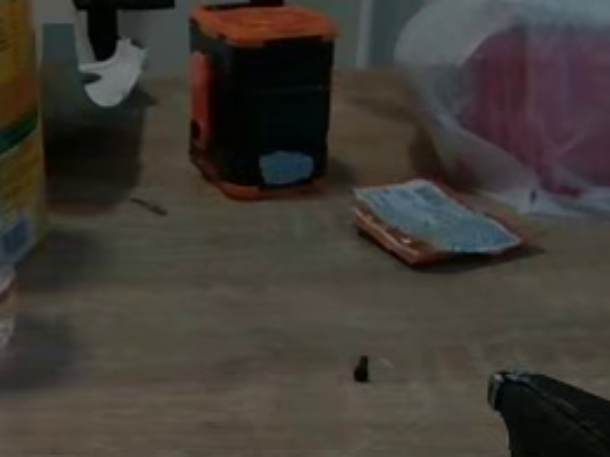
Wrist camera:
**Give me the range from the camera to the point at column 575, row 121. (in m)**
0.474m

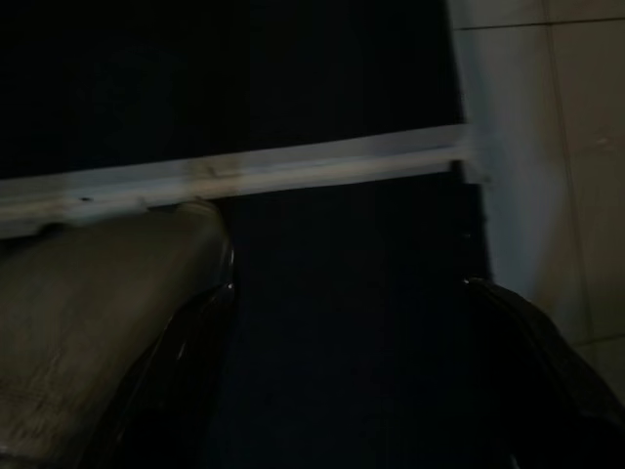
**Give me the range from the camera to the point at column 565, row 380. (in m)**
0.067m

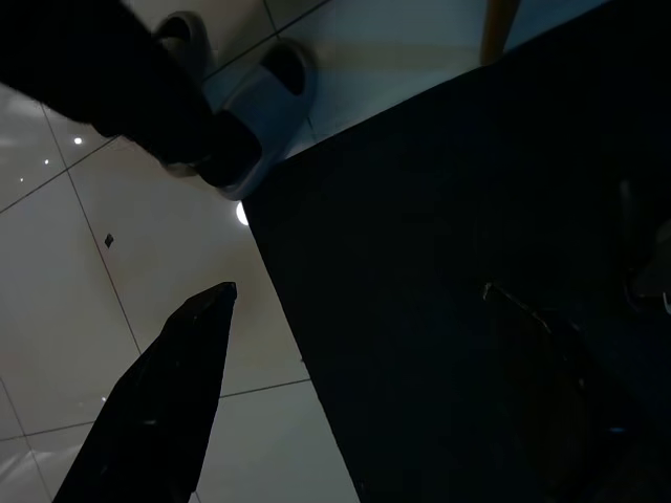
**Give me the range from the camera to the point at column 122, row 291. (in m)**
0.816m

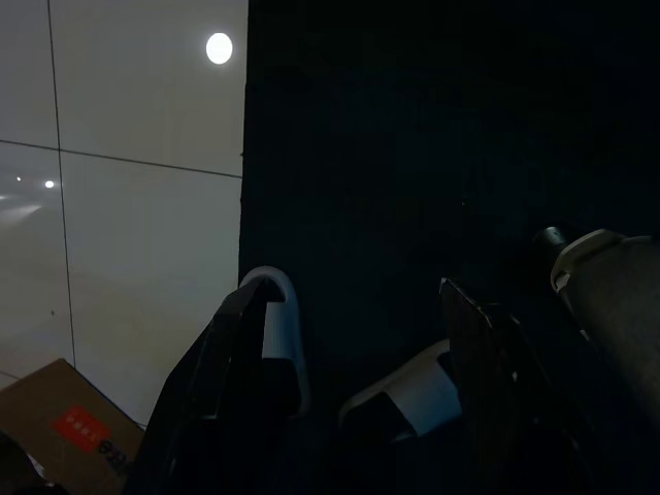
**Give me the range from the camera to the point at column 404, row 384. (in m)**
0.567m

